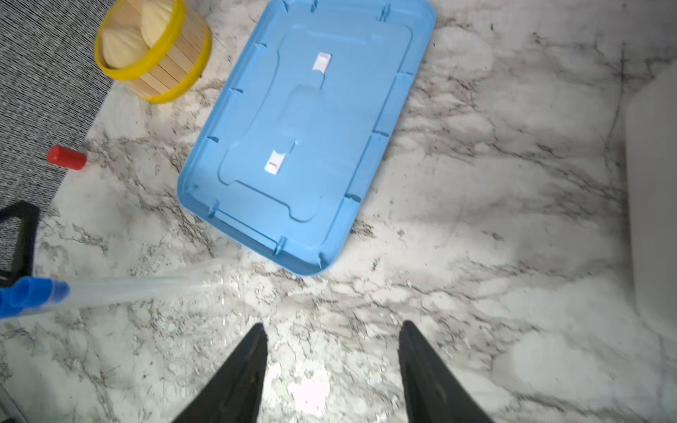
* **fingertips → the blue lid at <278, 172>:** 22.4 centimetres
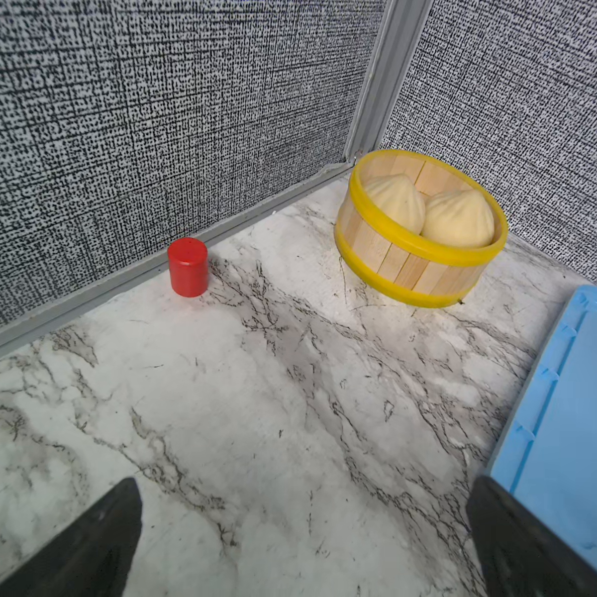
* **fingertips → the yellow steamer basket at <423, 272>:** 24.6 centimetres
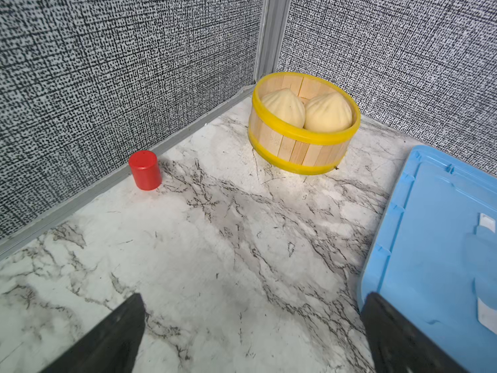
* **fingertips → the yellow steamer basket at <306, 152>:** 23.1 centimetres
